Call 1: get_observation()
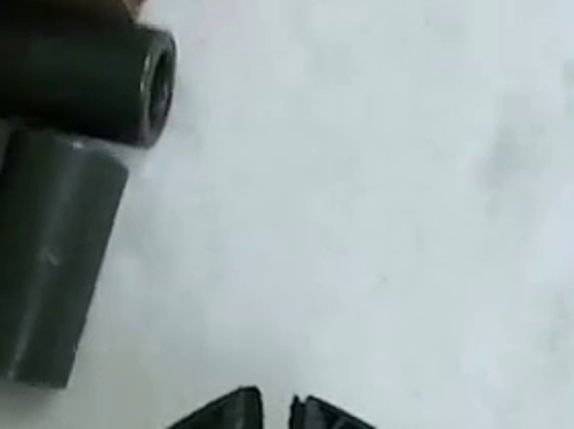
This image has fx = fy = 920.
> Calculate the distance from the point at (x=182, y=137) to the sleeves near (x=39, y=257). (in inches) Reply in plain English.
roughly 1.4 inches
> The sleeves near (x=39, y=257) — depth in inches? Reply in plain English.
I'd say 5.1 inches.
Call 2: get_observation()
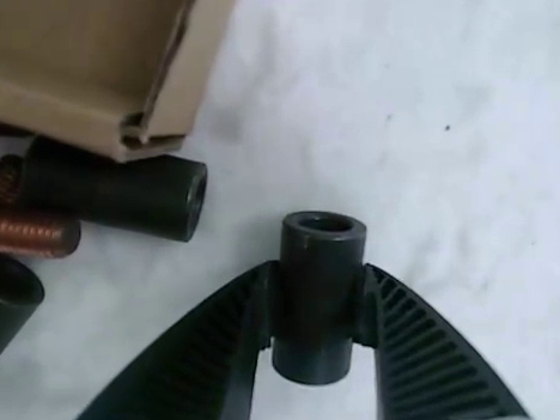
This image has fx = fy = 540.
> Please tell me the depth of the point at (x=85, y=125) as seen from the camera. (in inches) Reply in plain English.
About 3.8 inches.
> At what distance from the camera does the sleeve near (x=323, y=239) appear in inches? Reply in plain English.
4.3 inches, roughly.
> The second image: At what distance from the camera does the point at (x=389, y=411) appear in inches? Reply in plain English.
3.4 inches.
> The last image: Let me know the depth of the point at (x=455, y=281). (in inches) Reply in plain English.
Maybe 5.2 inches.
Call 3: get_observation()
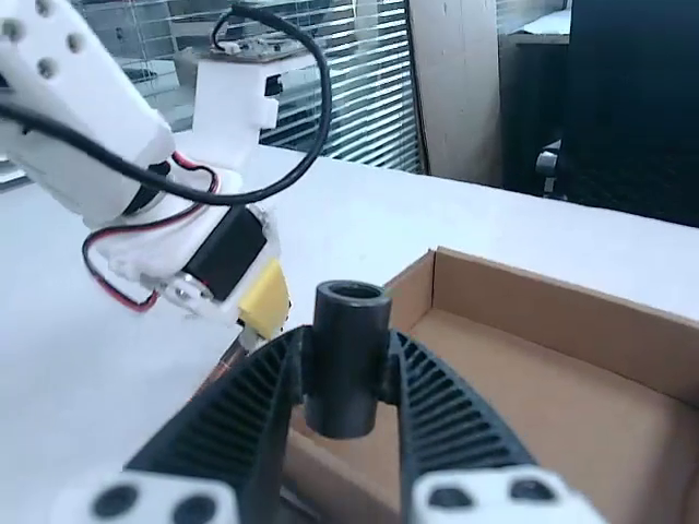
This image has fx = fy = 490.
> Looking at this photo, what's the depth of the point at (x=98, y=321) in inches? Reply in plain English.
14.4 inches, roughly.
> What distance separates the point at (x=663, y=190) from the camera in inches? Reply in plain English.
26.2 inches or so.
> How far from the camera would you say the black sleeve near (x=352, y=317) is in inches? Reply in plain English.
Approximately 4.5 inches.
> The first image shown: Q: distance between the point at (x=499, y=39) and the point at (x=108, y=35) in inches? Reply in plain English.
About 2.4 inches.
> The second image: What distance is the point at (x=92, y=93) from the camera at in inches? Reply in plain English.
The depth is 4.4 inches.
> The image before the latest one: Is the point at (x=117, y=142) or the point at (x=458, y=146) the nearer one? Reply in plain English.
The point at (x=117, y=142) sits closer.
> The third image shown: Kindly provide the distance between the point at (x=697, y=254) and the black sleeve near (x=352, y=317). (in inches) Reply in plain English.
About 13.9 inches apart.
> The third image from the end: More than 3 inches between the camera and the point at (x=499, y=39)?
Yes
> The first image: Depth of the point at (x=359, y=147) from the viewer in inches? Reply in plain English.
That's 5.9 inches.
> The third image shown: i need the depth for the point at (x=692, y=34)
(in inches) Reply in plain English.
The point at (x=692, y=34) sits about 21.3 inches away.
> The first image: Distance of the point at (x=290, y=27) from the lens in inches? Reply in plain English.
About 6.1 inches.
